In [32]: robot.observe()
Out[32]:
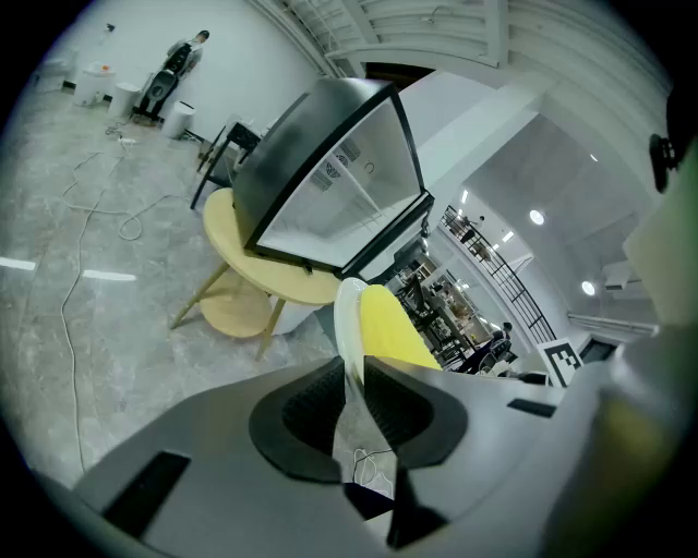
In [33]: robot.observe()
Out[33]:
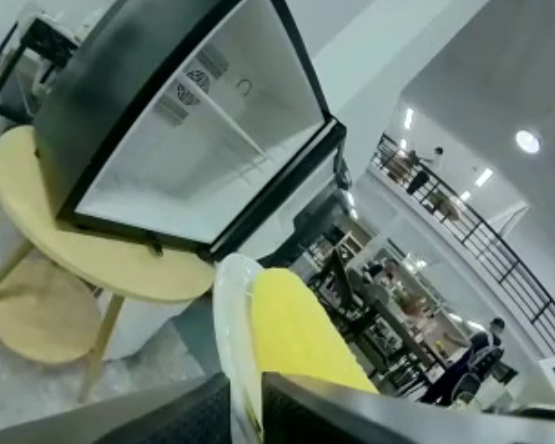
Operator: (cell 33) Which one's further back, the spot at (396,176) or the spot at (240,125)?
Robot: the spot at (396,176)
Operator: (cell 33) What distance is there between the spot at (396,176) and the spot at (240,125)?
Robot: 21 ft
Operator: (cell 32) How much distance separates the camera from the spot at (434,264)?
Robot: 18 ft
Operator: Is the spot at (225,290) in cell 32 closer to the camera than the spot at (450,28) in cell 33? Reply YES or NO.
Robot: YES
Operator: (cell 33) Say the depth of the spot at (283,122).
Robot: 2 ft
